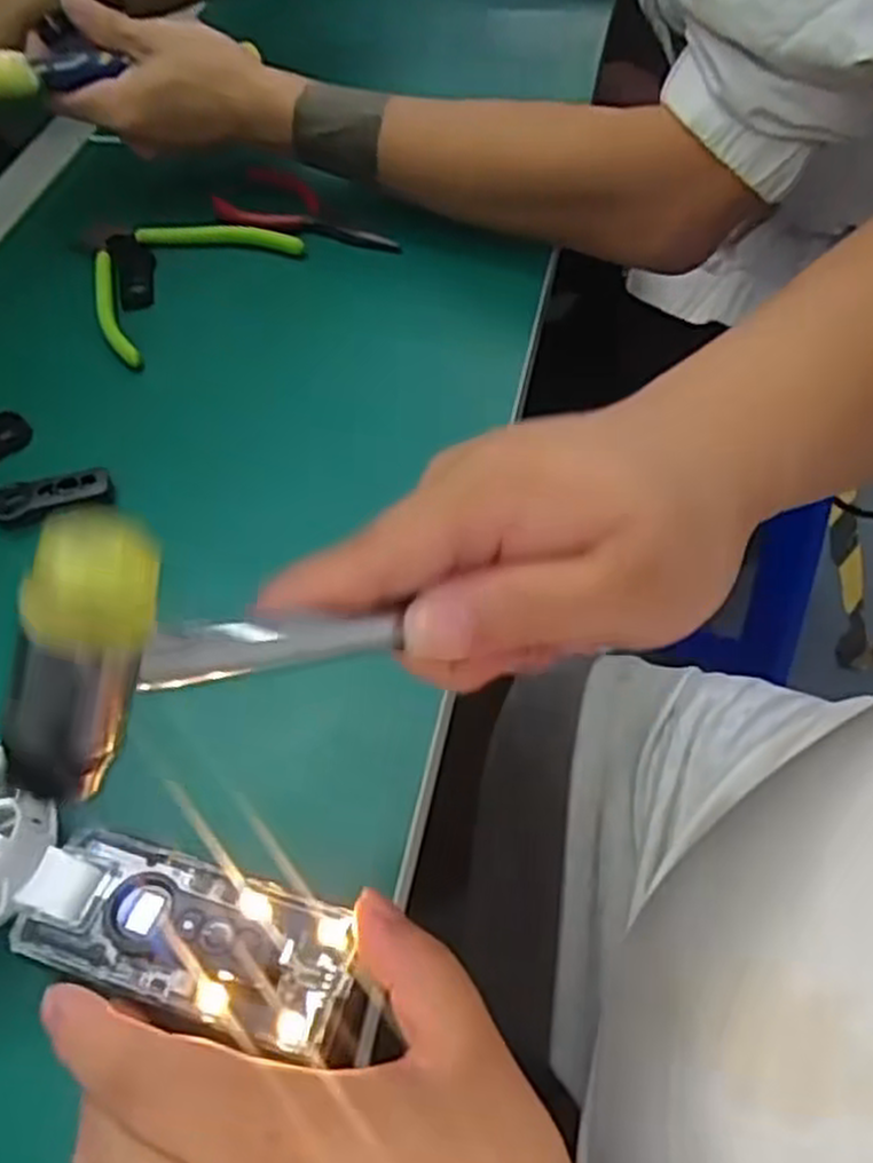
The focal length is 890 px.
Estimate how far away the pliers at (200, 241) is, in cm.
53.6
